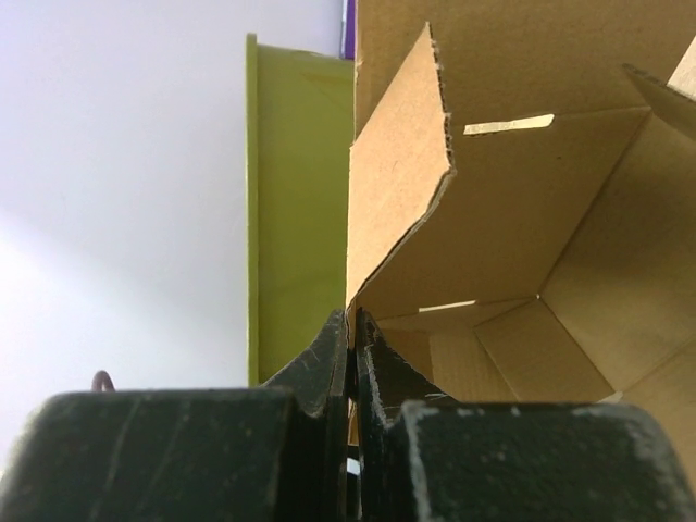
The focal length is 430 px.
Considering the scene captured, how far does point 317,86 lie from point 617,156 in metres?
0.301

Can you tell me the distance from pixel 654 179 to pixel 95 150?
25.84 inches

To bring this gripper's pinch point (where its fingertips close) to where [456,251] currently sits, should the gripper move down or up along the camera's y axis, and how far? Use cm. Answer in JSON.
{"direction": "up", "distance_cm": 2.4}

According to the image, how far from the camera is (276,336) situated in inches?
16.09

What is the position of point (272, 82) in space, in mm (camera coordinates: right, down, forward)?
(-75, -165, 379)

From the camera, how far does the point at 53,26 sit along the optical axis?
55.4 centimetres

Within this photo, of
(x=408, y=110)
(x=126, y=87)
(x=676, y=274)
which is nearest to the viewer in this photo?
(x=408, y=110)

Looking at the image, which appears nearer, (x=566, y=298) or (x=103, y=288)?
(x=566, y=298)

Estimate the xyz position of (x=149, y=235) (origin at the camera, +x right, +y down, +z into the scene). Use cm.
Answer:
(-30.4, -4.7, 62.4)

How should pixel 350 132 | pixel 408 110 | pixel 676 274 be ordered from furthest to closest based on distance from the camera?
pixel 350 132 → pixel 676 274 → pixel 408 110

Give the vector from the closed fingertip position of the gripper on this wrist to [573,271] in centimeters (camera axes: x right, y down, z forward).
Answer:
(10.0, -1.6, 4.4)

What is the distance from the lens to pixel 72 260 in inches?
23.89

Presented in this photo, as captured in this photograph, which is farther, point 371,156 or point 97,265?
point 97,265

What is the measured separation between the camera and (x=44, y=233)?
1.945 ft

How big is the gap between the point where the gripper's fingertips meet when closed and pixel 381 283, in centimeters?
3.6

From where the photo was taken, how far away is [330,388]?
0.081m

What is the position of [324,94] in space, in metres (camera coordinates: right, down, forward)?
(-0.030, -0.161, 0.396)

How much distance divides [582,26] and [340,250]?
316mm

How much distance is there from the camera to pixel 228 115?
619mm

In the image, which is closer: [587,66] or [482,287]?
[587,66]

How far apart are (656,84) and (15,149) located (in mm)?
712

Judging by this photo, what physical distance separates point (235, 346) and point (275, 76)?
1.435 feet

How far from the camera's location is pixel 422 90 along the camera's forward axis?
0.302 feet

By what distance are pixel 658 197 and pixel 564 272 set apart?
0.181ft

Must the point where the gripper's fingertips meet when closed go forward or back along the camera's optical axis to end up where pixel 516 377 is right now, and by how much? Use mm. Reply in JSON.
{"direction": "forward", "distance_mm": 51}

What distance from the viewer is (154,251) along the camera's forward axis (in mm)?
629

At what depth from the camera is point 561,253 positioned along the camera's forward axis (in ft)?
0.644
